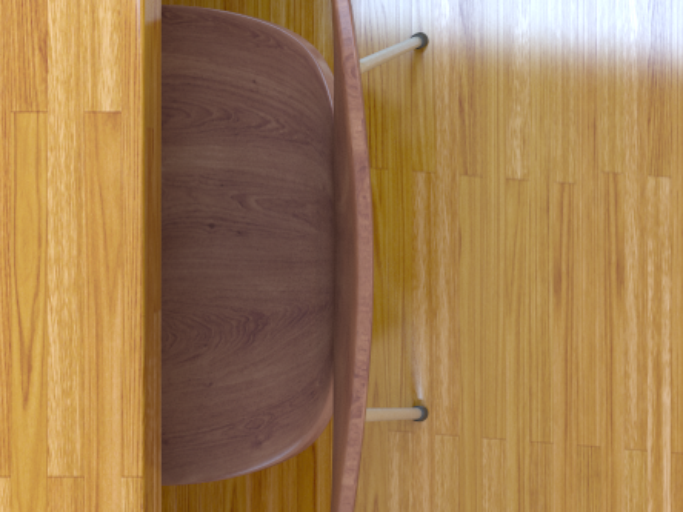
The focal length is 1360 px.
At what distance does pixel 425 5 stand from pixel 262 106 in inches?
16.3

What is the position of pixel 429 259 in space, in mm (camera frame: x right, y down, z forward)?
(98, 3, 1506)

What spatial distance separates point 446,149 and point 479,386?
0.26 metres

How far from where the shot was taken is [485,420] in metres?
1.51

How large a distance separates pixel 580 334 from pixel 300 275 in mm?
465

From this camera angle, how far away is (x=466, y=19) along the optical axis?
1486 millimetres

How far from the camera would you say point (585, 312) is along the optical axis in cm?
149

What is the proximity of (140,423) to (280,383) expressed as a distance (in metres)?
0.23

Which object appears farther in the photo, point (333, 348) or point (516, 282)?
point (516, 282)

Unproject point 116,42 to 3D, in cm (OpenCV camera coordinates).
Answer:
(-15, -14, 92)

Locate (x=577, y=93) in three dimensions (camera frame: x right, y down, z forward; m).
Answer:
(0.26, -0.18, 1.48)

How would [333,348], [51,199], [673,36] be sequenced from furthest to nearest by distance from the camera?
[673,36] → [333,348] → [51,199]

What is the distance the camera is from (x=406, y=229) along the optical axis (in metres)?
1.51

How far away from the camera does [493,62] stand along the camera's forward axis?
149cm

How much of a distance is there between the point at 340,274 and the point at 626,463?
24.0 inches

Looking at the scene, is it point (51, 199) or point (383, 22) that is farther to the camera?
point (383, 22)

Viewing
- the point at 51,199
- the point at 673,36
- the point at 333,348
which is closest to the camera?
the point at 51,199

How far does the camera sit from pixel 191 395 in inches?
45.6

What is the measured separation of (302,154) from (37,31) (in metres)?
0.28

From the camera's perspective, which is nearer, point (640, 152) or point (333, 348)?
point (333, 348)

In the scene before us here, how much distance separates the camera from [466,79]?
1.49 m

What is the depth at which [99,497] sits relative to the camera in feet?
3.07

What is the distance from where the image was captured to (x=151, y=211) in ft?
3.09
